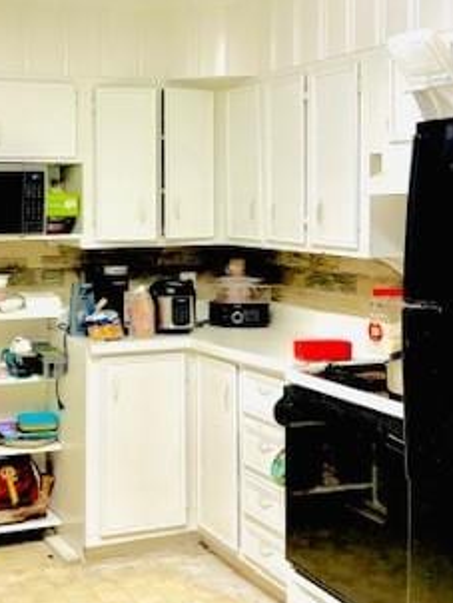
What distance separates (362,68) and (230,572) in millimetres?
2151

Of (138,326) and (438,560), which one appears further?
(138,326)

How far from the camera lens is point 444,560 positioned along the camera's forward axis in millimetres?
2470

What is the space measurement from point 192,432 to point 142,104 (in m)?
1.52

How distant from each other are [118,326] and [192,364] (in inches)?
14.7

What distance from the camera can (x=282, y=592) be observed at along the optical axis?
12.2 feet

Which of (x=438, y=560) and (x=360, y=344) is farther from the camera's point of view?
(x=360, y=344)

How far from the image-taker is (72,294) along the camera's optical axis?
428 cm

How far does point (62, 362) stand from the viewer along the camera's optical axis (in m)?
4.31

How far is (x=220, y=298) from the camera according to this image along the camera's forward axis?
4.59 meters

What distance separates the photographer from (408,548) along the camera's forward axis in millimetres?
2711

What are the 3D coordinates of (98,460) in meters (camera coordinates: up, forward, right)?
(-0.68, 4.10, -0.56)

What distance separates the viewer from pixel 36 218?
4070 mm

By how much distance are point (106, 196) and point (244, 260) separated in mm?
873

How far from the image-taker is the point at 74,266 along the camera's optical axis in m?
4.50

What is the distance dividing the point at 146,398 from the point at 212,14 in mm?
1762

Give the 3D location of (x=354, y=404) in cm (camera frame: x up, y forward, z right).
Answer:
(-31, 301, 39)

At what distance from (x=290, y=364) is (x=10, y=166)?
5.01 ft

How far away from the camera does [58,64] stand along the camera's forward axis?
4139 mm

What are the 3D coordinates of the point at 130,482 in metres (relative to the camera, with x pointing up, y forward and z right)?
(-0.79, 4.18, -0.43)
